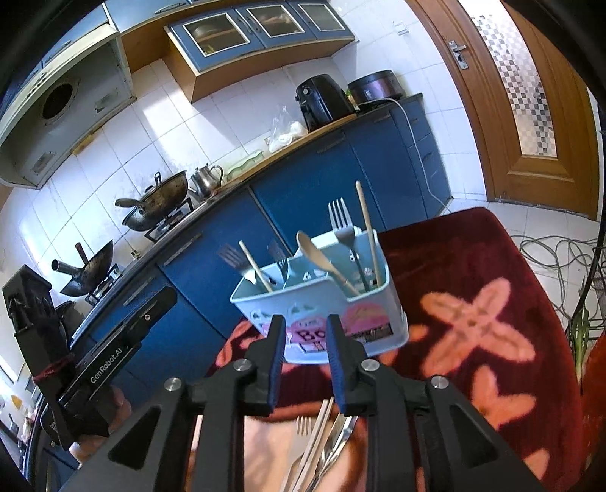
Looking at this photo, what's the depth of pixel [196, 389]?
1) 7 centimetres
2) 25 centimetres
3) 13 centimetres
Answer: 1
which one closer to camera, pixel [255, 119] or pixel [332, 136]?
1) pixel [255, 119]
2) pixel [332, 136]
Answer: 2
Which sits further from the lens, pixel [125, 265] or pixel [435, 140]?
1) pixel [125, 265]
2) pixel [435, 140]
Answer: 2
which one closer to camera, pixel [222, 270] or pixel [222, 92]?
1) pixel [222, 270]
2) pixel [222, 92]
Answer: 1
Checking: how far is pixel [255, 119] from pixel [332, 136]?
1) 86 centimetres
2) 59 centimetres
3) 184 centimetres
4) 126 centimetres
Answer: 2
